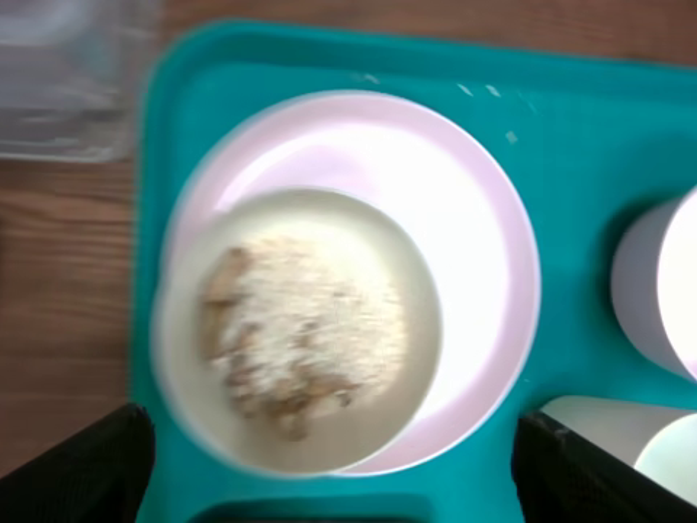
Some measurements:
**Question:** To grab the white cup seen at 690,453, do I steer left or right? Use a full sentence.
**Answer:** Relative to the gripper, the white cup seen at 690,453 is on the right.

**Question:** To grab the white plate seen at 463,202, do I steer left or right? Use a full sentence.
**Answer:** Relative to the gripper, the white plate seen at 463,202 is on the right.

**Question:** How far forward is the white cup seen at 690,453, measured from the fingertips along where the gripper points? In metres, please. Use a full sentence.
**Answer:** The forward distance from the fingertips along the gripper's axis to the white cup seen at 690,453 is 0.073 metres.

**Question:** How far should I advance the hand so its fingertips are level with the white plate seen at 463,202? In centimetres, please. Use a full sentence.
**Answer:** The approach-axis offset between the TCP and the white plate seen at 463,202 is 16.9 centimetres.

